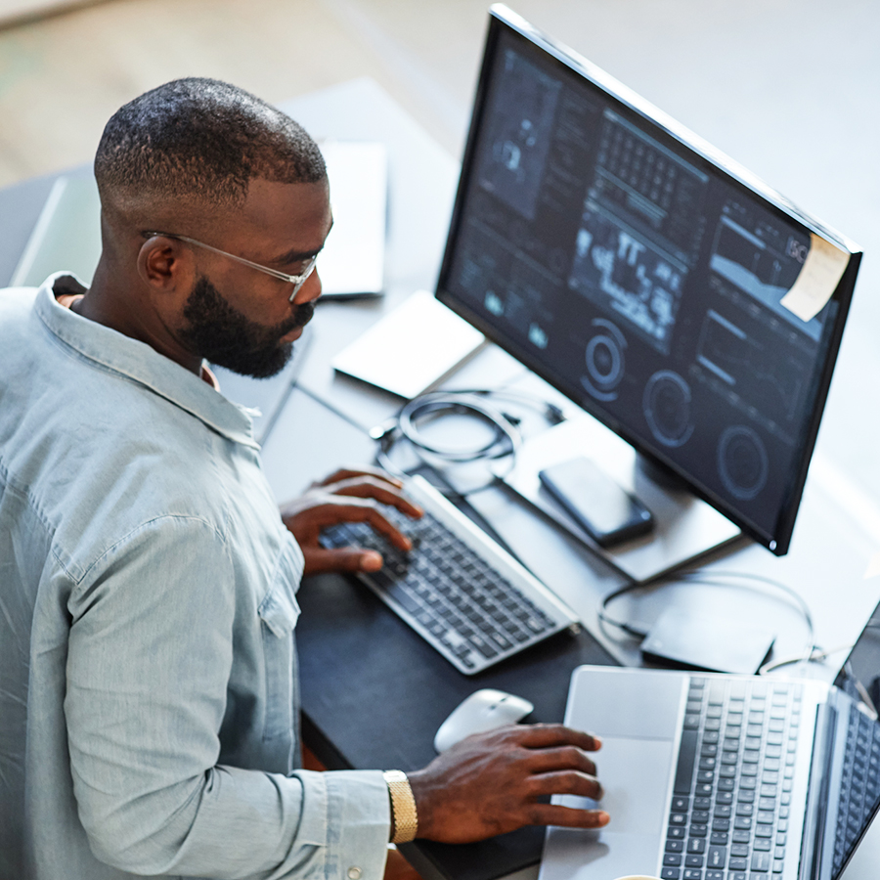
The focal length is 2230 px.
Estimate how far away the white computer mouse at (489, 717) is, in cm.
210.1
